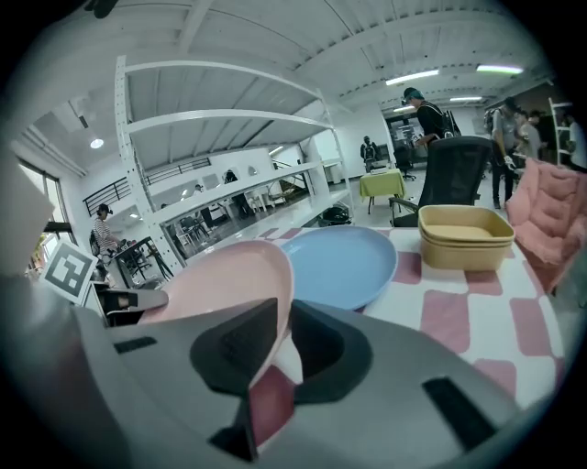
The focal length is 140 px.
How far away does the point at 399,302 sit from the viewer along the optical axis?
0.461 feet

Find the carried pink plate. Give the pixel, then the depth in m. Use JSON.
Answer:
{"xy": [229, 275], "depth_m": 0.195}

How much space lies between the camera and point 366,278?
0.197 metres

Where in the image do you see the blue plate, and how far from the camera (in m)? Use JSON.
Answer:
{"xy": [335, 266], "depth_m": 0.255}

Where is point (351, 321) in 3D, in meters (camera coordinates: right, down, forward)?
(0.036, 0.048, 0.064)

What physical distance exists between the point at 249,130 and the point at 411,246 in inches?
49.17

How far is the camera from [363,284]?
7.52 inches

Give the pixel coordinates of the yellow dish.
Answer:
[463, 235]

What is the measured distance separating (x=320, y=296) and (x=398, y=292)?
11.5cm

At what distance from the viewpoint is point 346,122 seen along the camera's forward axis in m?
3.742

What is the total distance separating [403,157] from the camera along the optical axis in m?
3.245

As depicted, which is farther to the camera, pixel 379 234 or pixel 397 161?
pixel 397 161

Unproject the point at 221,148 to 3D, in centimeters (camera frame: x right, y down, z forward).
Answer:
(-59.2, -78.2, 108.1)

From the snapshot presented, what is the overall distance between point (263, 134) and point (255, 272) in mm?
1314

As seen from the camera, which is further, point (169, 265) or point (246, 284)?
point (169, 265)

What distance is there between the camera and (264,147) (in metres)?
1.452

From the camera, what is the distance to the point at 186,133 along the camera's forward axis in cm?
59.1

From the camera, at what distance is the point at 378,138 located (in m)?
3.473

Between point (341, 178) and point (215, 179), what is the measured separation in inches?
202.94

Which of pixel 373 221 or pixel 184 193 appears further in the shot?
pixel 184 193
